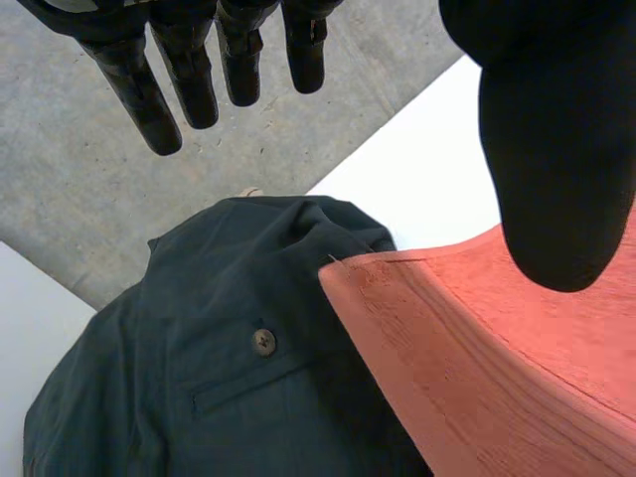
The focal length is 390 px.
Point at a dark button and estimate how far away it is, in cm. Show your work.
Pixel: (263, 341)
Edge pixels: (264, 329), (264, 357)
Size in pixels = 357 − 329 = 28 px
Actual size ≈ 1.6 cm
Distance = focal length × actual size / size in pixels = 390 × 1.6 / 28 = 22.3 cm
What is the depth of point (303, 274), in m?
0.234
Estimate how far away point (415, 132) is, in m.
0.530
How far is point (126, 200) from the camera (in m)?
0.574
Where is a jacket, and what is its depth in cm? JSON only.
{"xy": [150, 398], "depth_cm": 23.8}
